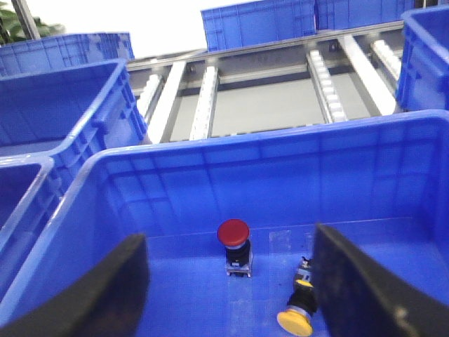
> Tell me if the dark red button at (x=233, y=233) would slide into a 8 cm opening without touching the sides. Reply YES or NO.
YES
